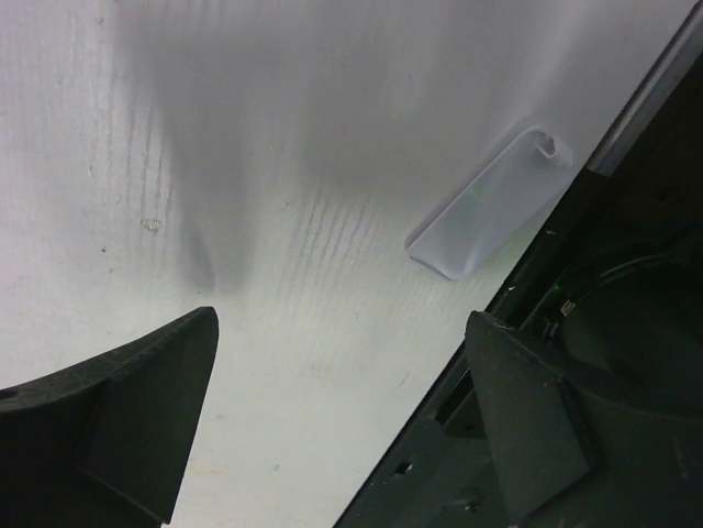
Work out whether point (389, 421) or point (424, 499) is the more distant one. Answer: Point (424, 499).
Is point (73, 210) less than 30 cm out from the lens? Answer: Yep.
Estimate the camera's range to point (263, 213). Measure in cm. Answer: Approx. 14.0 cm.
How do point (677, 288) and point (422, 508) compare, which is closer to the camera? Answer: Point (677, 288).
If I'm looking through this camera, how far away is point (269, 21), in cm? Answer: Approx. 10.6 cm.
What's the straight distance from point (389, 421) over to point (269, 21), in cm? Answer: Approx. 18.6 cm.
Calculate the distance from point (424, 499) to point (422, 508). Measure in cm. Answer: Approx. 1.3 cm.
